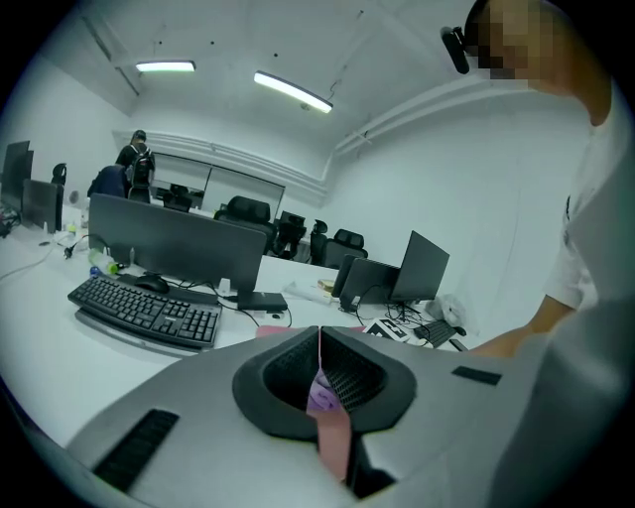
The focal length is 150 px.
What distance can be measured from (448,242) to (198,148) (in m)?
4.208

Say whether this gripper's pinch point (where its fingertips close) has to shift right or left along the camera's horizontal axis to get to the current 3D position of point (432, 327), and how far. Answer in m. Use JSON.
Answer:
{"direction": "right", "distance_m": 0.612}

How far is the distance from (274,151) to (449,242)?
11.054 feet

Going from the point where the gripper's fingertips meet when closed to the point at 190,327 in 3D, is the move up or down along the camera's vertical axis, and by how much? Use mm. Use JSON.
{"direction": "down", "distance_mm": 113}

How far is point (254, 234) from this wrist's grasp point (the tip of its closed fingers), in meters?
0.466

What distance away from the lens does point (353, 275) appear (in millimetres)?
702

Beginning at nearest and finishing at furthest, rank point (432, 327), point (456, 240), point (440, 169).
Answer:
point (432, 327) < point (456, 240) < point (440, 169)

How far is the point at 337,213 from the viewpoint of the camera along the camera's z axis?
2.950 metres

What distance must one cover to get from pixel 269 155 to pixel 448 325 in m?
3.717

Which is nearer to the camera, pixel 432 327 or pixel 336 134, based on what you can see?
pixel 432 327

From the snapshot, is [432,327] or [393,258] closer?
[432,327]

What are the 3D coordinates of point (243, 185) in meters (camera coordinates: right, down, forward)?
(-1.715, -1.567, 3.036)

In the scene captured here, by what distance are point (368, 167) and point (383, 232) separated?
4.423 ft

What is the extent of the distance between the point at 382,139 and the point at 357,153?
0.674m

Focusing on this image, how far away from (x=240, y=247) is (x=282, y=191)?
10.747 ft

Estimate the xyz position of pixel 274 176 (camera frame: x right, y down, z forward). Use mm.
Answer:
(-982, -1711, 3017)

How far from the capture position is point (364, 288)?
754mm

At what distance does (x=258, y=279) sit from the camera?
726 millimetres

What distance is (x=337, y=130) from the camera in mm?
2615

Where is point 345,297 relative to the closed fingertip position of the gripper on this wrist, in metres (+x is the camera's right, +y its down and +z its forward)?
(0.126, 0.164, 0.620)

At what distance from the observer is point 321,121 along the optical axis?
8.089 feet

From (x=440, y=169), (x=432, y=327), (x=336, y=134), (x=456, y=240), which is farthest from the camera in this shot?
(x=336, y=134)

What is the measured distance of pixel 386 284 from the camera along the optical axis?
0.807 meters

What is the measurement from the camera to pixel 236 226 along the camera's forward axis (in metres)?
0.467

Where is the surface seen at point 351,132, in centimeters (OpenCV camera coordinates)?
(67.1, -250.1, 256.3)

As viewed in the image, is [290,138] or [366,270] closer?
[366,270]

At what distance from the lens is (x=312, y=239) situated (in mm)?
2242
